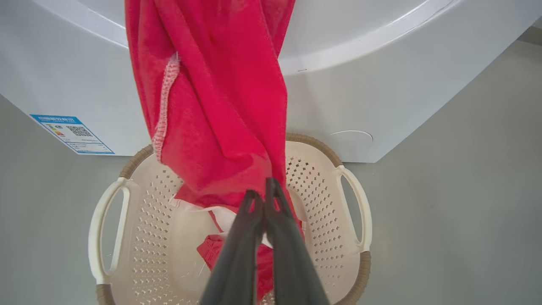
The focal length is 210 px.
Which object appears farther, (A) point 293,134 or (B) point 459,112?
(B) point 459,112

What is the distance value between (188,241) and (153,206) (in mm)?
84

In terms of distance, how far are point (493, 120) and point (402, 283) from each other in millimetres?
581

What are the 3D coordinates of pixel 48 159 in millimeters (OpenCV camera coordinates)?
(-401, 22, 355)

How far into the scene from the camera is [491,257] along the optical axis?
35.6cm

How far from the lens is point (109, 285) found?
183 mm

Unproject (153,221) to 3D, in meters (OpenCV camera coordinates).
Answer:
(-0.155, 0.099, 0.273)

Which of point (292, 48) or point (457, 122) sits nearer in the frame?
point (292, 48)

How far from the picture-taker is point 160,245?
10.89 inches

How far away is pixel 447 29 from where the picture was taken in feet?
0.597

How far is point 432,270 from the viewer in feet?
1.099

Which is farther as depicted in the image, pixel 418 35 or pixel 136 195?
pixel 136 195

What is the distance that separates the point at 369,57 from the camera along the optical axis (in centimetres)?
20.6

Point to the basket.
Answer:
(355,199)

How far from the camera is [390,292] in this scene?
312mm

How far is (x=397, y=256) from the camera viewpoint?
1.119 feet

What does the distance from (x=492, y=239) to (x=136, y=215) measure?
0.614 metres

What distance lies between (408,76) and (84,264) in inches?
19.66

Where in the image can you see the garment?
(220, 106)
